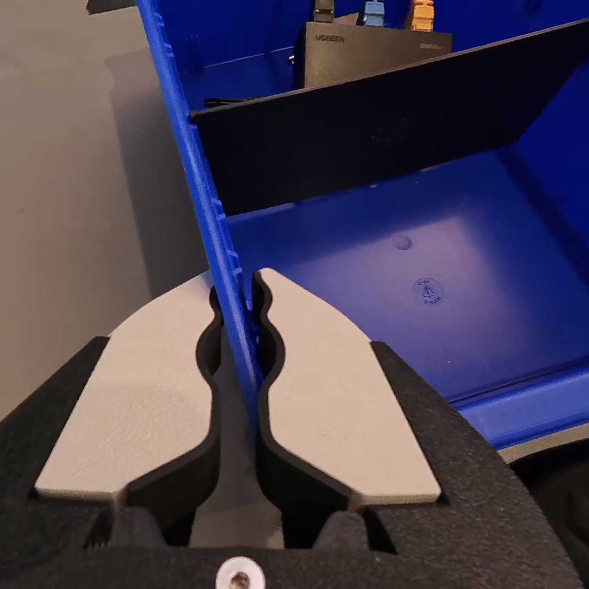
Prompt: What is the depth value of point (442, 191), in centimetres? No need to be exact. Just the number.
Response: 25

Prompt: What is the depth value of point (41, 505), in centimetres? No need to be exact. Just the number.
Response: 6

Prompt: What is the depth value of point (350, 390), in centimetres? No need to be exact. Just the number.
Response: 8

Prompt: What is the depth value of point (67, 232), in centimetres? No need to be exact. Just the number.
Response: 23

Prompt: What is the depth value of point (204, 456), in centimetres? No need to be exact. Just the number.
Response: 7

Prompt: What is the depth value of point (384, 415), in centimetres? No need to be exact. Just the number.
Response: 8

